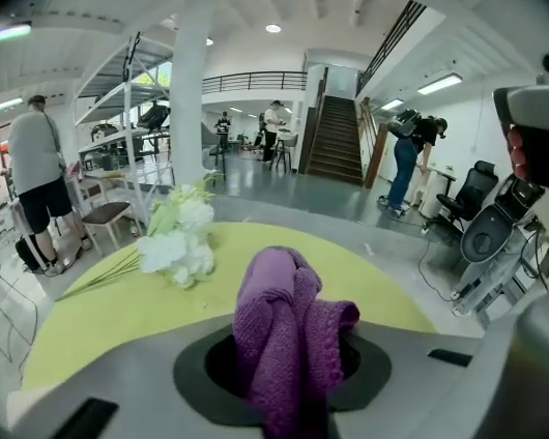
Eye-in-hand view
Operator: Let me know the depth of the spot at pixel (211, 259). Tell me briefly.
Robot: Along the camera's viewing axis, the spot at pixel (211, 259) is 0.2 m out.
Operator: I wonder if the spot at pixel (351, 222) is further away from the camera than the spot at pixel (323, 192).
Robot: No
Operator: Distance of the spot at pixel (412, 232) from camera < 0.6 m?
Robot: No
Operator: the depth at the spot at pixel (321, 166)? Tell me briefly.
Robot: In this image, the depth of the spot at pixel (321, 166) is roughly 3.2 m.
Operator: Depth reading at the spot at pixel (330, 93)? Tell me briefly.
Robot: Looking through the camera, the spot at pixel (330, 93) is about 5.2 m away.
